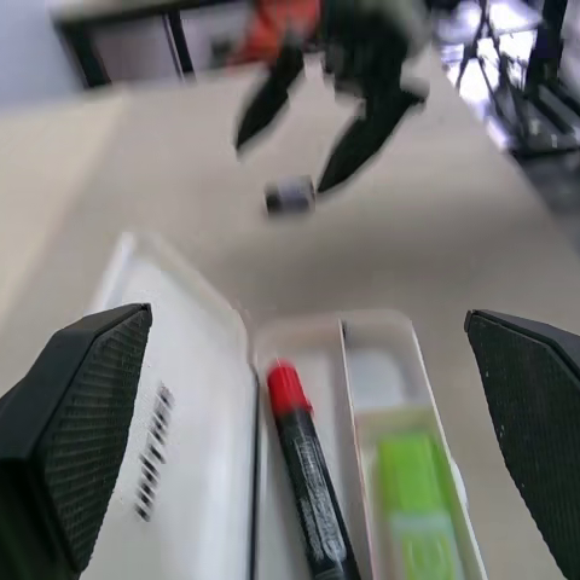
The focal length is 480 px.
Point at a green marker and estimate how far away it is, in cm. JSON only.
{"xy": [423, 543], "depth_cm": 16.6}
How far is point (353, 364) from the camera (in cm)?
24.8
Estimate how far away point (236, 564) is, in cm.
17.6
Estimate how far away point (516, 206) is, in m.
0.329
